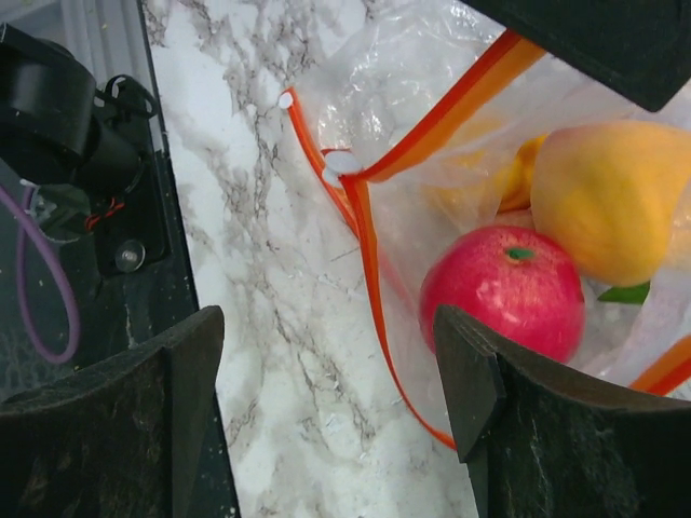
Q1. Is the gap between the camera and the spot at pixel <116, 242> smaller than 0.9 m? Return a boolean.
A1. true

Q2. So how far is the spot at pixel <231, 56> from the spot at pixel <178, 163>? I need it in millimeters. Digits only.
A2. 120

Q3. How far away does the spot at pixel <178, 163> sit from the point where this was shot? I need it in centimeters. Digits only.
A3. 40.1

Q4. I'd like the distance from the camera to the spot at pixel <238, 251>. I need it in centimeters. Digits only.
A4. 36.9

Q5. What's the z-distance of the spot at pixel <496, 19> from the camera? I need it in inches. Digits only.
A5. 3.9

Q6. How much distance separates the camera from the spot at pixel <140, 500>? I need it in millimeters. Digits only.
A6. 86

